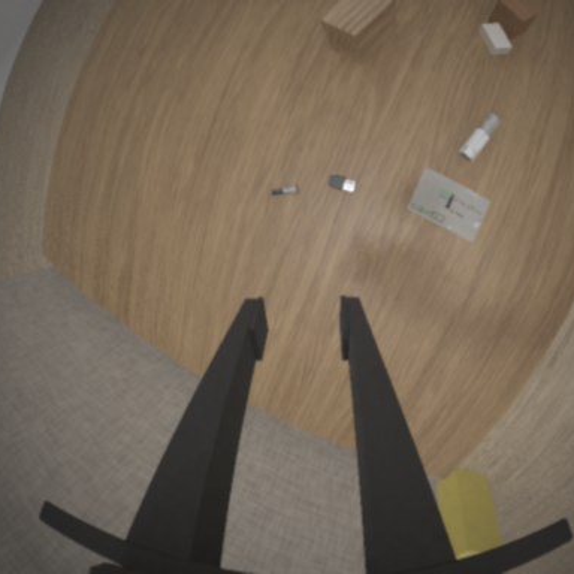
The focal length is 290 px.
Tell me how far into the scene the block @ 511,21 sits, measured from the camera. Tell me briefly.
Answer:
The depth is 190 mm.
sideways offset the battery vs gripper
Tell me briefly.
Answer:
Roughly 181 mm right.
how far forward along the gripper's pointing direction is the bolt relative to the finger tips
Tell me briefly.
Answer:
246 mm in the pointing direction.
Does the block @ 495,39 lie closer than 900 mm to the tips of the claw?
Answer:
Yep
